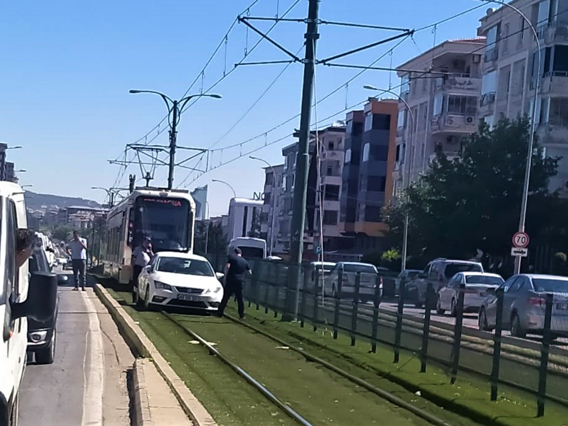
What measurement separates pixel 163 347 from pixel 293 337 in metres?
4.52

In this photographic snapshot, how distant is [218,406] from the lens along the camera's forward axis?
470 inches

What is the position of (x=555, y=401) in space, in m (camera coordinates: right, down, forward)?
(2.88, 2.00, 11.57)

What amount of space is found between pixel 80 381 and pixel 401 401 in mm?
4182

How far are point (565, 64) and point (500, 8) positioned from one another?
868 cm

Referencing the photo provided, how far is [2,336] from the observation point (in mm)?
6337

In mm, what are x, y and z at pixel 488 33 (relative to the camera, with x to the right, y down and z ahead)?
(12967, -11340, 69131)

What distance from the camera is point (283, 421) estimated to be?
37.1ft

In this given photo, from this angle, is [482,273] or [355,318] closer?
[355,318]

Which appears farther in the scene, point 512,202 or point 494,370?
point 512,202

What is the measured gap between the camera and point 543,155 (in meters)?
57.5

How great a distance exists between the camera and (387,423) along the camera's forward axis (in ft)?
38.1

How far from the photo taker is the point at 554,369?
11.7 m

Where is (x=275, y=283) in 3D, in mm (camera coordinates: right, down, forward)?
(-213, 1825, 28256)

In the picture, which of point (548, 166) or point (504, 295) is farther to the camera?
point (548, 166)

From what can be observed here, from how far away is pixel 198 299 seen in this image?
2697 centimetres

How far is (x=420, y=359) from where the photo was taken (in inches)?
630

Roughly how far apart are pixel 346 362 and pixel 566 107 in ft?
143

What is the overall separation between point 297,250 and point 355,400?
12.8 m

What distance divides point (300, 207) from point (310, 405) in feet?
41.2

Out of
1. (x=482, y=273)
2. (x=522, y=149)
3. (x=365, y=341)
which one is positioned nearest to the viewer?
(x=365, y=341)

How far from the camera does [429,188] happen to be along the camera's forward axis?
5661cm

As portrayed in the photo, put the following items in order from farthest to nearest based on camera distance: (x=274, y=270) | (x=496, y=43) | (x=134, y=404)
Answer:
(x=496, y=43) → (x=274, y=270) → (x=134, y=404)
